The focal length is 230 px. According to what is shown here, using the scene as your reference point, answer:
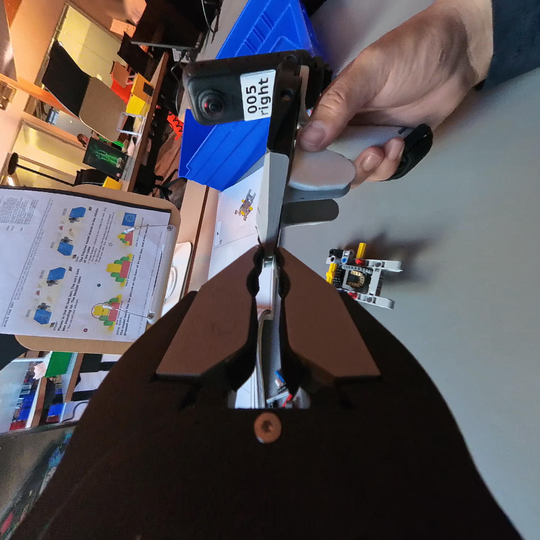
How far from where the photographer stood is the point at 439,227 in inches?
7.62

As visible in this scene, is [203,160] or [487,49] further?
[203,160]

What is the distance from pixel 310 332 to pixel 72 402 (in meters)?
2.69

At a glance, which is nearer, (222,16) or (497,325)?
(497,325)

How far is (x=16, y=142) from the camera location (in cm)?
493.2

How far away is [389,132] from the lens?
170 millimetres

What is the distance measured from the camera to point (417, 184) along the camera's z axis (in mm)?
215

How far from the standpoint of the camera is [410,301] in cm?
19.7

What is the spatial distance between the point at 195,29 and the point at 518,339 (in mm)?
983

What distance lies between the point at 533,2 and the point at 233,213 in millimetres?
391

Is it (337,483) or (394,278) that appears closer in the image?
(337,483)

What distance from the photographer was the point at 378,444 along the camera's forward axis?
0.05 meters

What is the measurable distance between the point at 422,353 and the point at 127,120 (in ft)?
7.84

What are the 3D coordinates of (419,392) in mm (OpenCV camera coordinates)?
(40, 33, 60)

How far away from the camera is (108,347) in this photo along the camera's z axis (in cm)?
43.2

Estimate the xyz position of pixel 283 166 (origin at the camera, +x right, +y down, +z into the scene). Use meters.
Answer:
(0.009, -0.064, 0.140)

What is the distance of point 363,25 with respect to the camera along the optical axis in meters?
0.32
